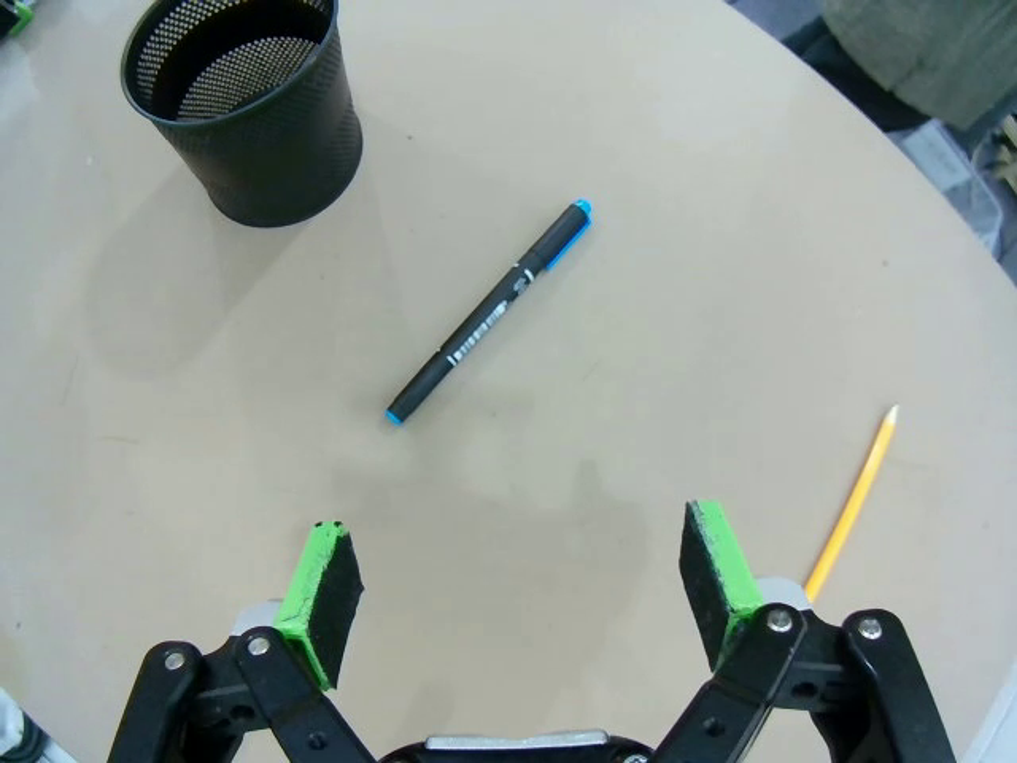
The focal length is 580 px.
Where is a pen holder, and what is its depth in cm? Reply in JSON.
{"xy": [239, 80], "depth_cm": 22.1}
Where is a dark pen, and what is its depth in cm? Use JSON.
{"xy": [566, 229], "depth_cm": 25.2}
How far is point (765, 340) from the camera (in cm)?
27.1
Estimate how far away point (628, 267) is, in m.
0.264
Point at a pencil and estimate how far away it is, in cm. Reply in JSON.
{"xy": [884, 436], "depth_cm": 27.2}
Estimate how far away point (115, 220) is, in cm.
23.1
